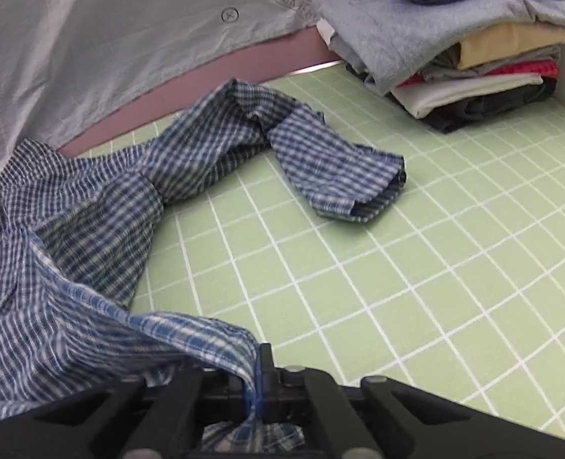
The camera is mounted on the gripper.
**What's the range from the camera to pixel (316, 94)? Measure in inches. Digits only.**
20.4

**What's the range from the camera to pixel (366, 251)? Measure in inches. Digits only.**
11.5

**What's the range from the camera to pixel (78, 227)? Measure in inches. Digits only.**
10.5

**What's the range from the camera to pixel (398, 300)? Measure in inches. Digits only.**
10.0

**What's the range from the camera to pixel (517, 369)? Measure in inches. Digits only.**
7.8

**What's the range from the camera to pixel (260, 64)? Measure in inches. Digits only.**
22.8

